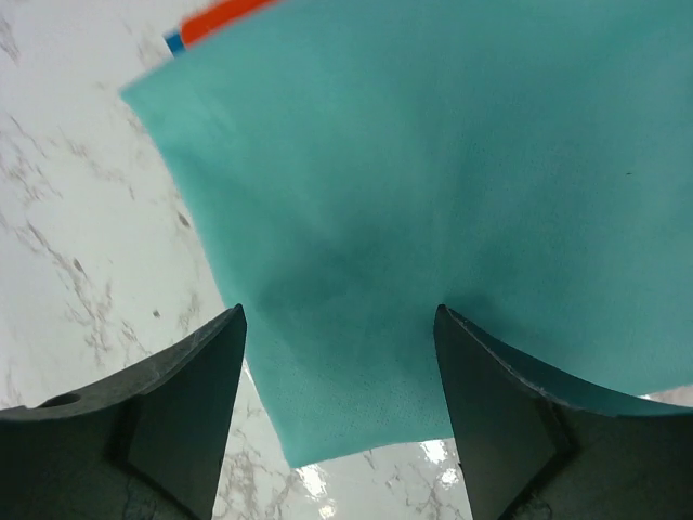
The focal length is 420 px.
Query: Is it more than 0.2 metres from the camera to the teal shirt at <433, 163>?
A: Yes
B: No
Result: B
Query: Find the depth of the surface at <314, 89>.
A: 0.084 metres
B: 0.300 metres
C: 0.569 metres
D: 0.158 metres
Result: D
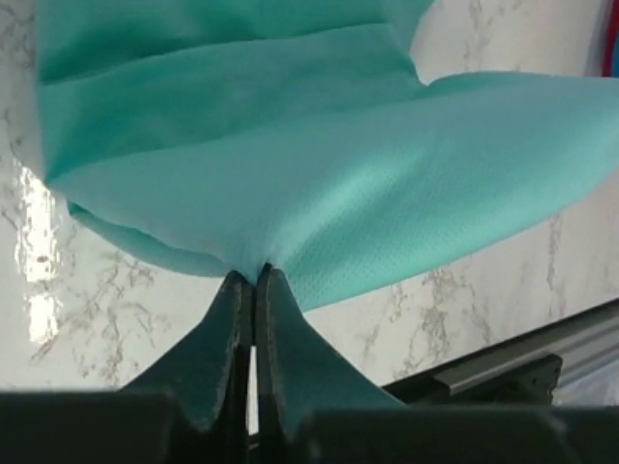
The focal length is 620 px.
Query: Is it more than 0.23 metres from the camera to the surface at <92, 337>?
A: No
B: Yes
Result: B
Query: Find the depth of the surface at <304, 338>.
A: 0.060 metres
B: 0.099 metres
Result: B
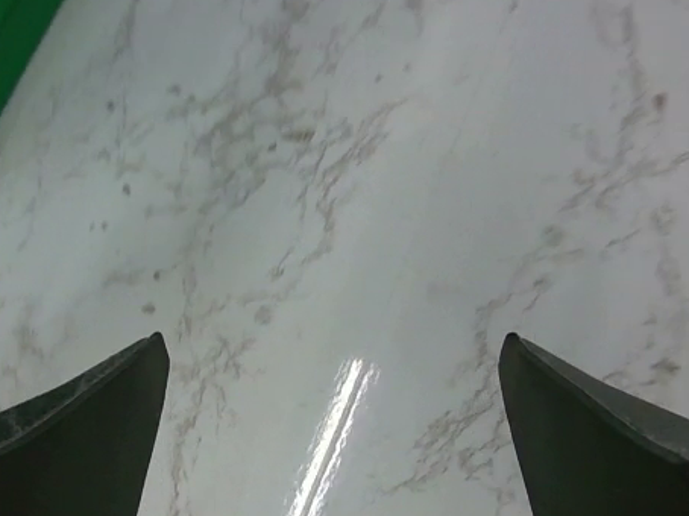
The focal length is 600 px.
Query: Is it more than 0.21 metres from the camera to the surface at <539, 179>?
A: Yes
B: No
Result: A
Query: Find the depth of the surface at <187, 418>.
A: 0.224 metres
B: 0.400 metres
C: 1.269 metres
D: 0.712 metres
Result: B
